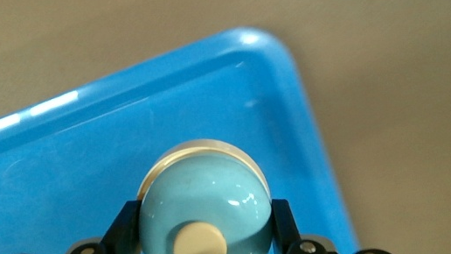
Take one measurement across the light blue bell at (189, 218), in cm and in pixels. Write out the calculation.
True span ~ 5.3 cm
Edge pixels: (139, 219), (270, 217)
Span in pixels = sqrt((270 - 139)**2 + (219 - 217)**2) = 131 px
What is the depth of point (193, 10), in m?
0.251
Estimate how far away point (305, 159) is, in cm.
23.6
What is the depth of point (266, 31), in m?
0.256
